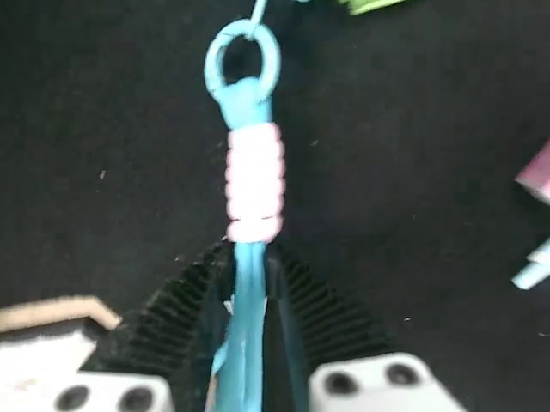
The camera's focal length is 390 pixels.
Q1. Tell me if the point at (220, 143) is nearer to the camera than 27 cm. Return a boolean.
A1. True

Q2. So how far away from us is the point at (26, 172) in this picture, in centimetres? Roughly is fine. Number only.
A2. 13

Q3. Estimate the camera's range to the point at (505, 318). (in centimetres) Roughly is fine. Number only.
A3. 16

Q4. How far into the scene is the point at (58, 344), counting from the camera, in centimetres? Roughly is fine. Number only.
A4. 16

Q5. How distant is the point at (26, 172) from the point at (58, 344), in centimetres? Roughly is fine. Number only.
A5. 7

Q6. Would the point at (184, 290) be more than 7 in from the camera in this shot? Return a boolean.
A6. False

